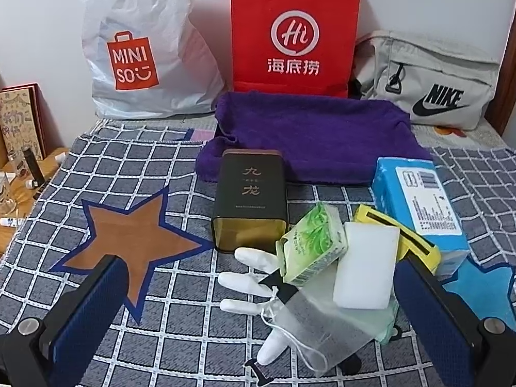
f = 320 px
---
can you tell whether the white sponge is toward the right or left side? right
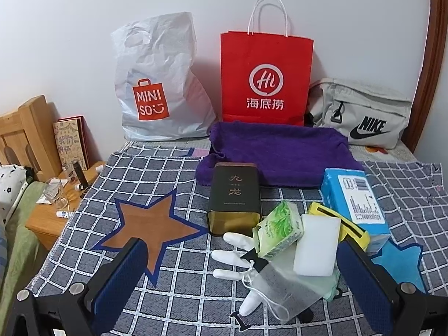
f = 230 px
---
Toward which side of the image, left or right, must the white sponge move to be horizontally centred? left
